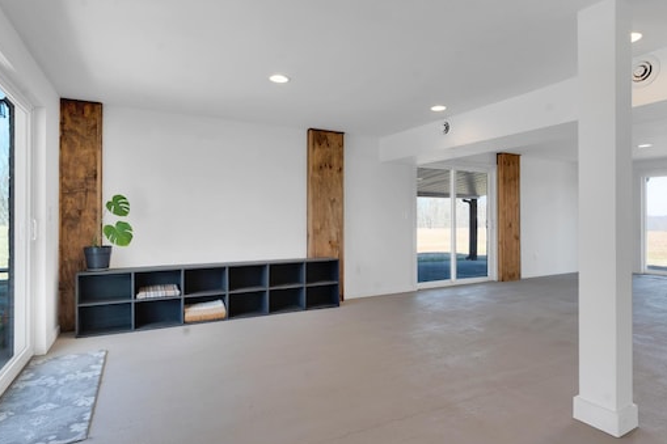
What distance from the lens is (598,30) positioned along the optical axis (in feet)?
7.54

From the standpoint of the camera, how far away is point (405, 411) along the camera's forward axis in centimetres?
242

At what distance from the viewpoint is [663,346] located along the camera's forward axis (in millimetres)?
3637

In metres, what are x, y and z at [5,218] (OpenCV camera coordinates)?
(-2.52, -0.03, 3.15)

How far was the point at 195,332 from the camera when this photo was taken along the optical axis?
428 centimetres

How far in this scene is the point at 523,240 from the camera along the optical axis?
807cm

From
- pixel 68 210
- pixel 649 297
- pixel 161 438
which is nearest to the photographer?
pixel 161 438

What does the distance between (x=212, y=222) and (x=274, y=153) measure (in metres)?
1.25

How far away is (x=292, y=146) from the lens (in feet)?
18.6

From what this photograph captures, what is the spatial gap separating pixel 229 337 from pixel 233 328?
0.36 m

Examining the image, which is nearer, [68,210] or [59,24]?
[59,24]

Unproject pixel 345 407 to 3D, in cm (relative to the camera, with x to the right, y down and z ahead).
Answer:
(7, 115, 249)

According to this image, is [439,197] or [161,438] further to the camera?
[439,197]

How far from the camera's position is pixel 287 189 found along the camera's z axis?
18.5 feet

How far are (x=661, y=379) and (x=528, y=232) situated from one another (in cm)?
557

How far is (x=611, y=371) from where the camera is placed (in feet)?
7.06

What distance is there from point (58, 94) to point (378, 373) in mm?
4159

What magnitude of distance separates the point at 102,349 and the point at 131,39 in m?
2.66

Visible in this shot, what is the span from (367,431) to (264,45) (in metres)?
2.66

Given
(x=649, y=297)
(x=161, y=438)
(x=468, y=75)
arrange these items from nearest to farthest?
(x=161, y=438) < (x=468, y=75) < (x=649, y=297)

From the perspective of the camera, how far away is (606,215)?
2.19 meters

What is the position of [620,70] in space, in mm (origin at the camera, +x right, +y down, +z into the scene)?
(1578, -835, 2202)

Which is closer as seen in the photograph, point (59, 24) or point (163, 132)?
point (59, 24)
